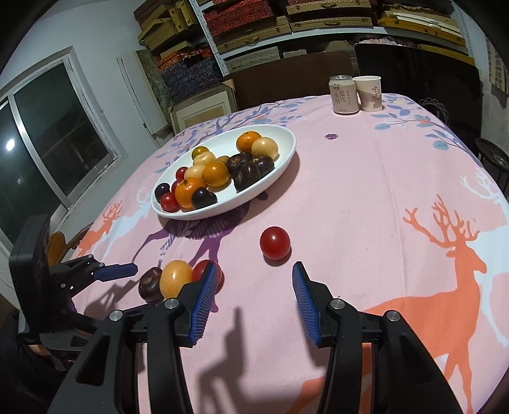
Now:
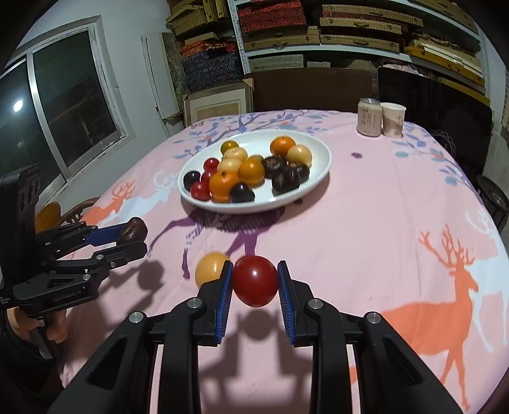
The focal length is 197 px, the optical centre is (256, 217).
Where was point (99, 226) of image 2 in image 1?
[93, 249]
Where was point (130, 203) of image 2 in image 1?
[117, 223]
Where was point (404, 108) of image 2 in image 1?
[378, 78]
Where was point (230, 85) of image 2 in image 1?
[211, 89]
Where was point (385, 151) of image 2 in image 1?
[364, 126]
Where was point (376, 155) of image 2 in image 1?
[353, 132]
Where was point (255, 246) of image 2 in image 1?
[218, 249]
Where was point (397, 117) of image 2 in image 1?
[373, 89]
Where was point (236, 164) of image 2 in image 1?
[201, 169]
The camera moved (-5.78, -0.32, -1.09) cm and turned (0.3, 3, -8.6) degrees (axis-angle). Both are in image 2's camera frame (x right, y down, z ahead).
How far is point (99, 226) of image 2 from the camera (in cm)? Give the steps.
Same point in image 1: (93, 249)
Lens distortion: too large to triangulate
Estimated depth ~ 30.8 cm
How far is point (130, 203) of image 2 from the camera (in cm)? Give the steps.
Same point in image 1: (117, 223)
Lens distortion: too large to triangulate
Estimated depth ~ 34.1 cm
